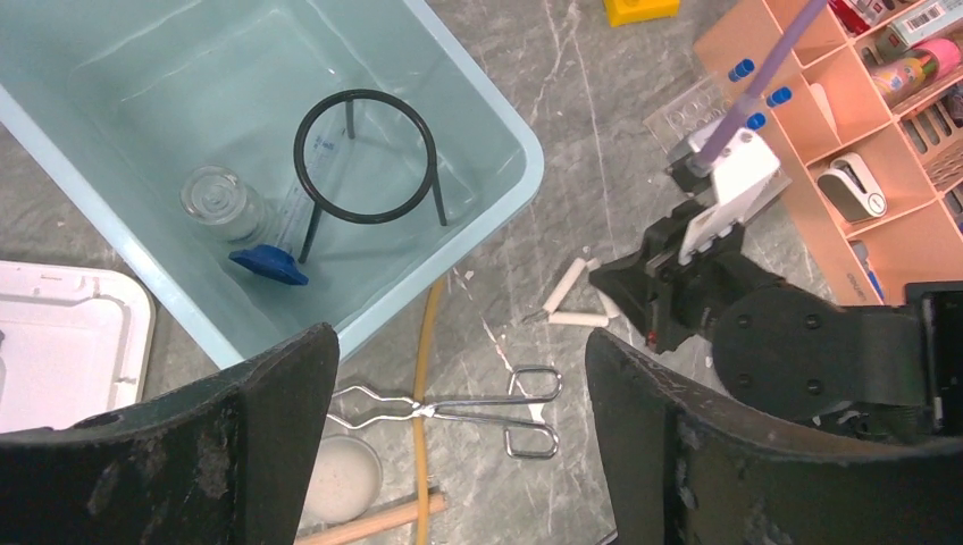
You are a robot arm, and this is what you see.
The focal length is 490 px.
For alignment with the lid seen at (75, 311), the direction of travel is left.
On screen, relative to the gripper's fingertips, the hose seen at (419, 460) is lower.
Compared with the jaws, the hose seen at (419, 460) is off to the left.
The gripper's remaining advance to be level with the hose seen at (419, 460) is 5.0 cm.
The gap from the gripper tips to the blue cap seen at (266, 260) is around 23.9 cm.
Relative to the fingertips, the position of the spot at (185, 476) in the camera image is lower.
